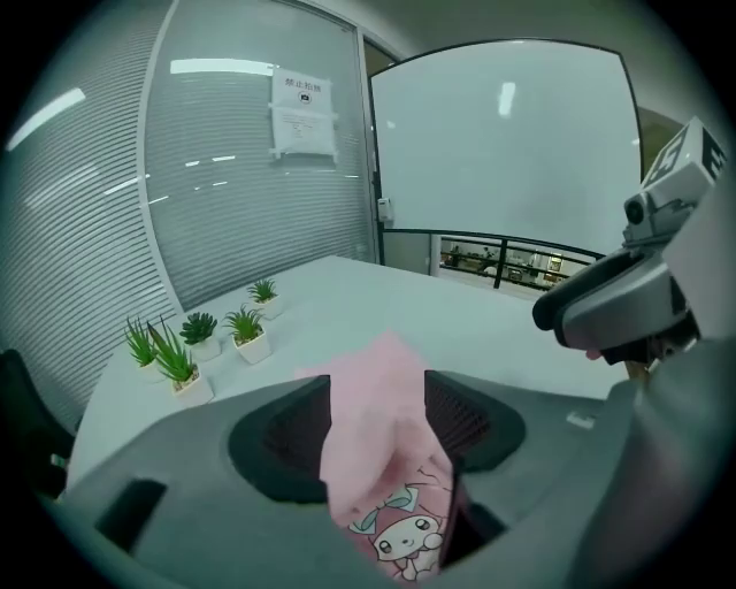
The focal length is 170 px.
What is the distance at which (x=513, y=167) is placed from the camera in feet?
1.513

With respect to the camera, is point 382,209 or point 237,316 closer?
point 237,316

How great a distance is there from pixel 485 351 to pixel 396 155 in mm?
886

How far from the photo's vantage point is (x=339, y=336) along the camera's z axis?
0.296 m

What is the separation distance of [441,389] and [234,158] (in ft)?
2.892

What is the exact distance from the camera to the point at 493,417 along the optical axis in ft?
0.137

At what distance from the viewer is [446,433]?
0.068m

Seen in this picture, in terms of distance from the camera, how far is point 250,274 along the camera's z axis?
0.641m

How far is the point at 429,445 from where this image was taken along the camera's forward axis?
0.405 feet

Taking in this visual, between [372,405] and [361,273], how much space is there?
437 mm

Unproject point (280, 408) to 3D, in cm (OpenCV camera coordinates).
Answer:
(-3.2, 4.1, 4.9)

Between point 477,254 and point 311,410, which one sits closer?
point 311,410

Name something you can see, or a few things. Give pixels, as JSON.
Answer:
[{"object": "shirt", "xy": [368, 460]}]

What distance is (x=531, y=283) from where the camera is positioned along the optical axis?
1678 millimetres

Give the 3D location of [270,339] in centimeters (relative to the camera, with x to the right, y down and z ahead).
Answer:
(-19.5, 9.2, 29.5)

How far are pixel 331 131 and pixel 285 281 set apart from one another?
791 mm

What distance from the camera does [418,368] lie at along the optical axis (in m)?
0.206

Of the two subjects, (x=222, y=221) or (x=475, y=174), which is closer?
(x=222, y=221)
